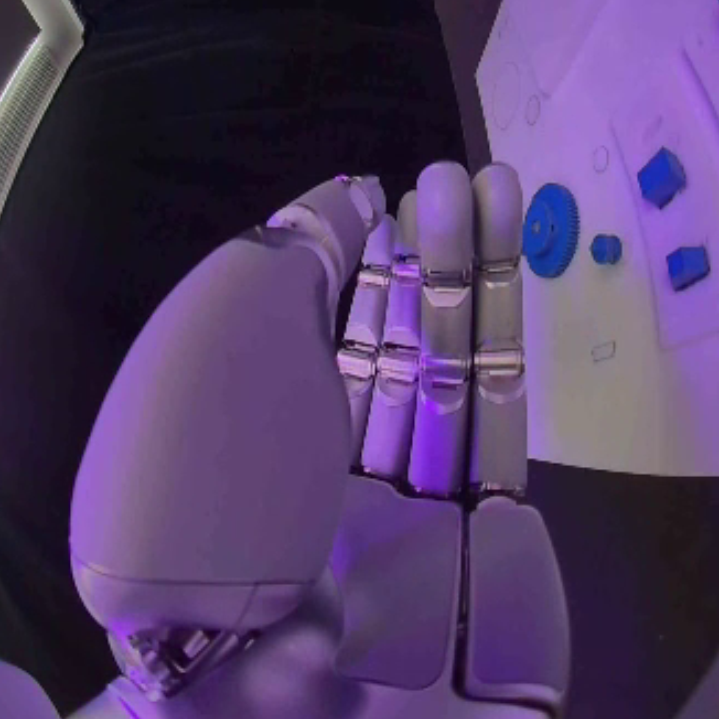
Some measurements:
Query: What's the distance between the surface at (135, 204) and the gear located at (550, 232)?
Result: about 94.3 cm
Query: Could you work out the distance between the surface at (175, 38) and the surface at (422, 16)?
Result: about 92.8 cm
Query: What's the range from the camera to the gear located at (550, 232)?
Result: about 19.5 cm
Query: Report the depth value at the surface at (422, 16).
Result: about 76.0 cm
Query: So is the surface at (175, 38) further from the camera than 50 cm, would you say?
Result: yes
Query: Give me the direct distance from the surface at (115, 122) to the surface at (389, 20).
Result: about 101.0 cm
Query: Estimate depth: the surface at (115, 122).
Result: about 64.8 cm
